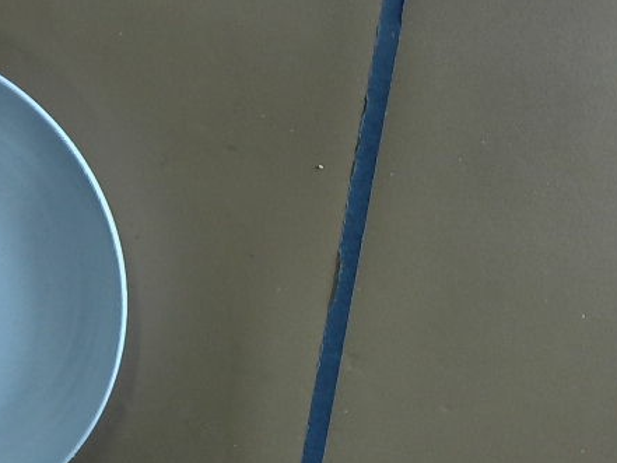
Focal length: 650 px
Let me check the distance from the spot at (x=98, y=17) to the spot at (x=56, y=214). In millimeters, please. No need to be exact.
~92 millimeters.
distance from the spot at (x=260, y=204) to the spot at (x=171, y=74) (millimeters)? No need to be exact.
~72 millimeters.
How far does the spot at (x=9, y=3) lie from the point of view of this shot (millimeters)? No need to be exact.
~288 millimeters.
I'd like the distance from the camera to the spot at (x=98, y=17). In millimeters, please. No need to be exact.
~287 millimeters.
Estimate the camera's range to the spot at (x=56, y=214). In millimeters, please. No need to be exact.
~292 millimeters.
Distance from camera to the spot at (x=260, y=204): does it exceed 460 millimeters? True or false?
False.
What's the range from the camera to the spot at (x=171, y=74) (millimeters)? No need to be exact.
~290 millimeters.
